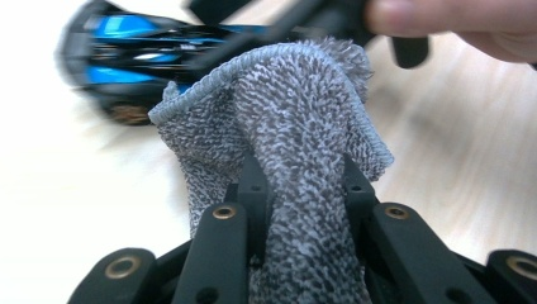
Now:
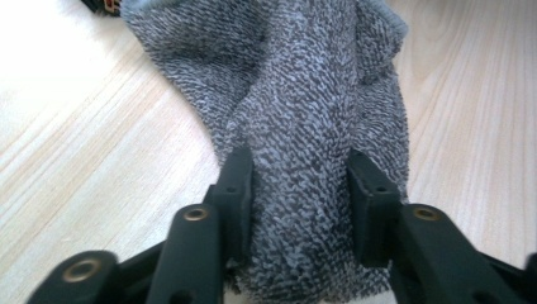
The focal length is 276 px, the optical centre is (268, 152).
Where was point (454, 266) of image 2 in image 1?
on the gripper
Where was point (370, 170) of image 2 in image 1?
on the gripper
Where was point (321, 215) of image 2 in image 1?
moved
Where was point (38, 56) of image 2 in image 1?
[54, 159]
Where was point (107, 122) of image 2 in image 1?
[103, 253]
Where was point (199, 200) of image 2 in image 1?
out of view
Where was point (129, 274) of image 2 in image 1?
on the gripper
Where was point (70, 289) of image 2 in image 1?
on the gripper
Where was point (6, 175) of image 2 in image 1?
out of view
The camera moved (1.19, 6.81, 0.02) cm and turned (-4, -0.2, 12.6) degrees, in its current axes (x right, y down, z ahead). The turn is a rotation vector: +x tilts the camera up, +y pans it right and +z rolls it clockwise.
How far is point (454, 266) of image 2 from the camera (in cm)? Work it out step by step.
Same point in image 1: it moves with the camera, so can't triangulate
Depth by eye ≈ 5.0 cm
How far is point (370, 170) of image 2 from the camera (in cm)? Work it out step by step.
Same point in image 1: it moves with the camera, so can't triangulate
Depth by eye ≈ 7.9 cm
